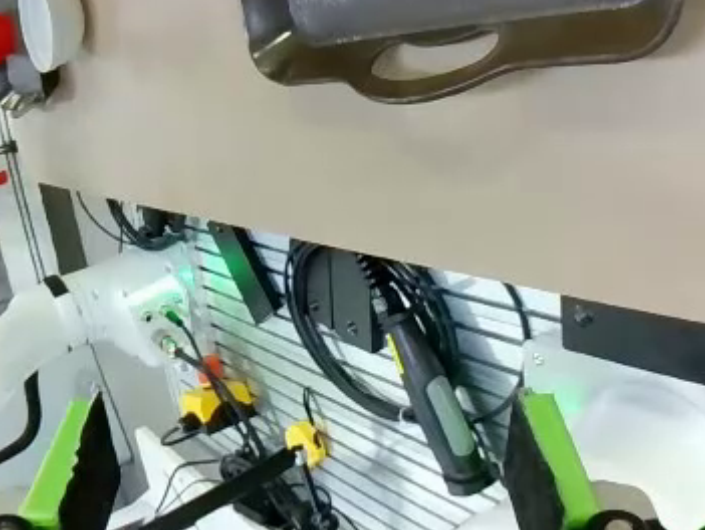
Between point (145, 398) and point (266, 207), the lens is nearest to point (266, 207).
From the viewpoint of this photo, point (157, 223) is 1.026 m away.
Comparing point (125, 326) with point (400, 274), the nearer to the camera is point (400, 274).
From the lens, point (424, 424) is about 0.642 m away.
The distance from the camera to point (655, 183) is 0.291 m.
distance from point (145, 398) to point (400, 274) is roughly 3.294 m
